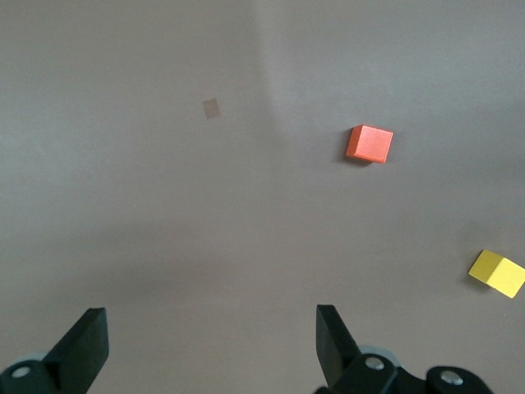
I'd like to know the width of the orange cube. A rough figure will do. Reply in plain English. Approximately 6 centimeters.
